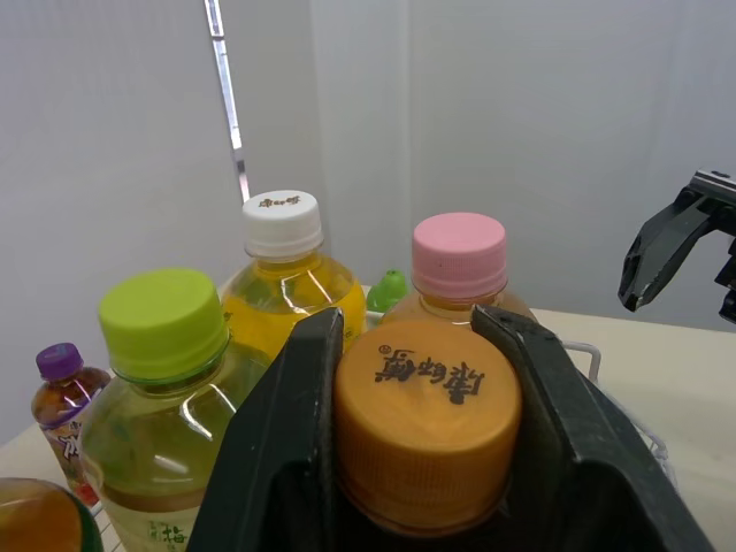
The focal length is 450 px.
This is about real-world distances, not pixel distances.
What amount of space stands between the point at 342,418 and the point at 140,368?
3.01 inches

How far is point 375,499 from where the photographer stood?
0.07 metres

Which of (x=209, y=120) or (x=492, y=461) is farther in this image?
(x=209, y=120)

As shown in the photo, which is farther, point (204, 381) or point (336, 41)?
point (336, 41)

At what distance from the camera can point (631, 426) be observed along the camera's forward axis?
0.199 feet

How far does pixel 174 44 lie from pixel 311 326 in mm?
839

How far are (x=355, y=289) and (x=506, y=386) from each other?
122 mm

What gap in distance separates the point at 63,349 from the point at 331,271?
306 millimetres

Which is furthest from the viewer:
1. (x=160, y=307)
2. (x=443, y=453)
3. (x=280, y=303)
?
(x=280, y=303)

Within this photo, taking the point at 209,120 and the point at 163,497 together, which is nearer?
the point at 163,497

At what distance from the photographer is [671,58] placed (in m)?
0.74

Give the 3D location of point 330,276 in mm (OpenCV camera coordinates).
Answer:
(-16, 0, 185)

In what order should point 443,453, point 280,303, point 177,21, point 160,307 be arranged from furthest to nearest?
point 177,21 → point 280,303 → point 160,307 → point 443,453

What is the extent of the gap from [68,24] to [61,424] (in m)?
0.54

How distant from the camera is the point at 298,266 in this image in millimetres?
182

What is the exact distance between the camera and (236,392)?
137 mm

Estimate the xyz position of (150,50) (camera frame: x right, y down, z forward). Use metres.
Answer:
(-0.348, -0.362, 0.713)

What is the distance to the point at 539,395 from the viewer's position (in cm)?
6.6

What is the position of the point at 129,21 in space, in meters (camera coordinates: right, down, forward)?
(-0.360, -0.385, 0.673)

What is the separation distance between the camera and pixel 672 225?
0.17 meters

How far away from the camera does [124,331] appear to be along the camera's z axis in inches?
4.46

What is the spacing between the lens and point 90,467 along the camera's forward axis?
0.13 meters

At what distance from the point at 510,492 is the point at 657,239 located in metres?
0.14
